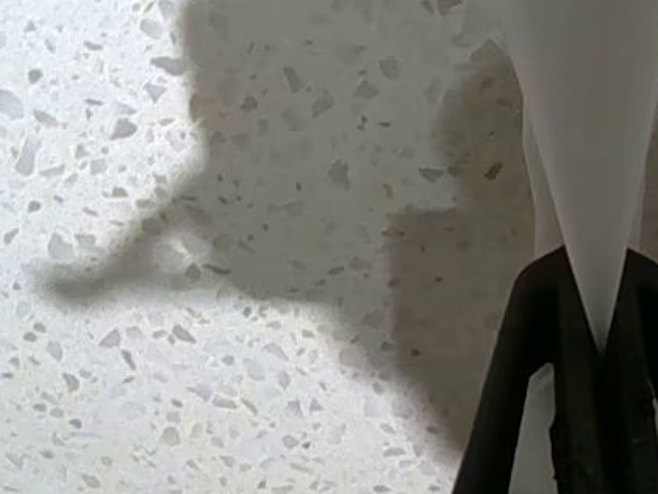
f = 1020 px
Give me the depth of point column 180, row 107.
a. 56 millimeters
b. 159 millimeters
c. 113 millimeters
d. 80 millimeters
b
Give me the depth of point column 10, row 163.
a. 1439 millimeters
b. 171 millimeters
c. 707 millimeters
d. 348 millimeters
b
Give me the depth of point column 49, row 77.
a. 417 millimeters
b. 259 millimeters
c. 160 millimeters
d. 99 millimeters
c
Give me the depth of point column 246, row 482.
a. 207 millimeters
b. 450 millimeters
a
